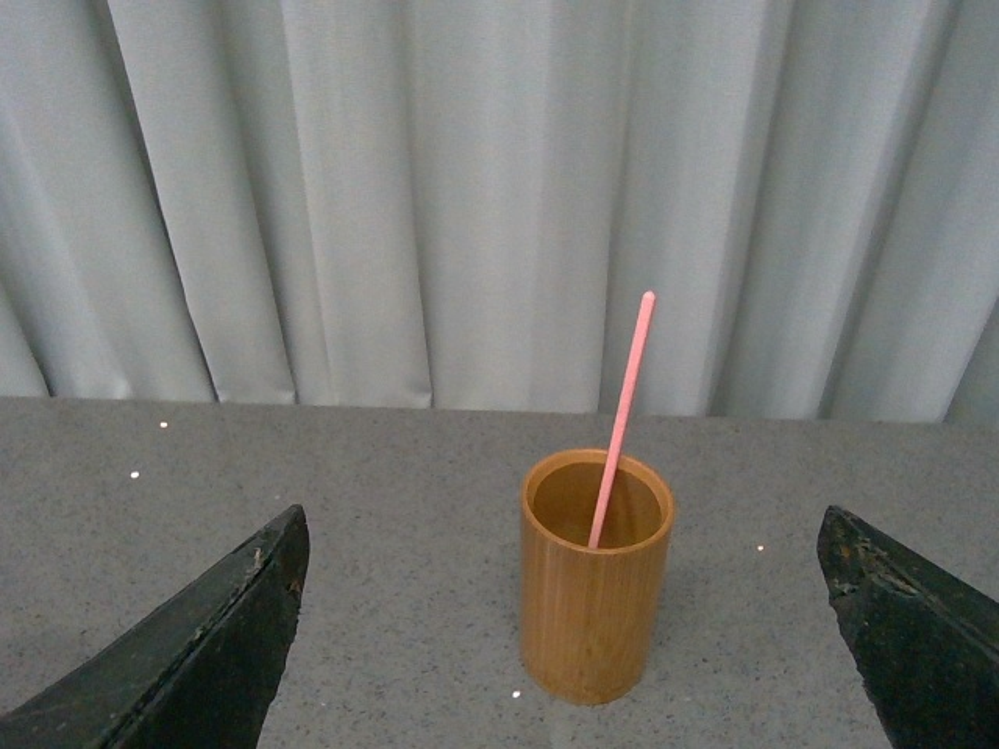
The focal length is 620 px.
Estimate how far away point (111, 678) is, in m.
0.064
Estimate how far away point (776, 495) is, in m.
0.524
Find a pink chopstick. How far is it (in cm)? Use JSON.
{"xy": [647, 308], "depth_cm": 34.8}
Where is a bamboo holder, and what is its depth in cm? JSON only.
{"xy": [587, 599], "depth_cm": 31.7}
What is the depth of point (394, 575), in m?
0.451
